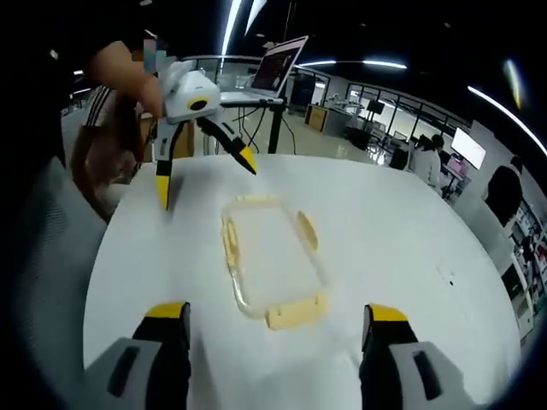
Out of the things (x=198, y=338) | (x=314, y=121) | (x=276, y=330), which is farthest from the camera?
(x=314, y=121)

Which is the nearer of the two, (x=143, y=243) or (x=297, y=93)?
(x=143, y=243)

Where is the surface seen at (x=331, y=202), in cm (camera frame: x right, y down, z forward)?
(11.1, -3.3, 34.2)

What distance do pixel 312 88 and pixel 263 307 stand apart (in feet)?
20.30

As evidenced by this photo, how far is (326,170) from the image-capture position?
0.47 metres

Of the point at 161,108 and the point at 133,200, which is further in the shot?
the point at 133,200

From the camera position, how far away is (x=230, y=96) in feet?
1.59

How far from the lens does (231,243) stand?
0.20 meters

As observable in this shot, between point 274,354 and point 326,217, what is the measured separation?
0.23 metres

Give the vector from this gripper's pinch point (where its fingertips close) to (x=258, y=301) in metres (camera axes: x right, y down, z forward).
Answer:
(-0.028, 0.030, 0.046)

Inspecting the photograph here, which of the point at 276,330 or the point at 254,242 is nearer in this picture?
the point at 276,330

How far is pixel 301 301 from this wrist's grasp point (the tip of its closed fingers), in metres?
0.06

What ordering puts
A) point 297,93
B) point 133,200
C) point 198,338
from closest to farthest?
point 198,338
point 133,200
point 297,93

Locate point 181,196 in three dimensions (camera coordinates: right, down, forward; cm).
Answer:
(-16.3, -4.1, 28.5)

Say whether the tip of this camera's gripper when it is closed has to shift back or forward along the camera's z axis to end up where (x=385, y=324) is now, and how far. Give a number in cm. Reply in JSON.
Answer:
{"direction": "back", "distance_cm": 5.8}

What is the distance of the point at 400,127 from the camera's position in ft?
11.92

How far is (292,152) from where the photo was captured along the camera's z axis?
8.513ft

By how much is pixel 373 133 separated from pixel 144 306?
17.020 feet

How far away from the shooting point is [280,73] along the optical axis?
1.368 ft

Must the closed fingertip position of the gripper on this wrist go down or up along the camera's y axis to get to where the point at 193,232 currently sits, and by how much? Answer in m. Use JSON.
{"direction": "up", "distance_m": 0.037}

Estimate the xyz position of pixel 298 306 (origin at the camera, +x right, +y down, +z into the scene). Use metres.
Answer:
(0.026, 0.092, 0.175)

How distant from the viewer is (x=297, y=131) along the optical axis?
3.77m

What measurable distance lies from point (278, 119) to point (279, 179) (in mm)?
428

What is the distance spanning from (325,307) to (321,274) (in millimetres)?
44

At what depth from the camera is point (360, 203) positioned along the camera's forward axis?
0.36m

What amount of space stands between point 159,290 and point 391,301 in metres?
0.29

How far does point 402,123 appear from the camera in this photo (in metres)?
3.56
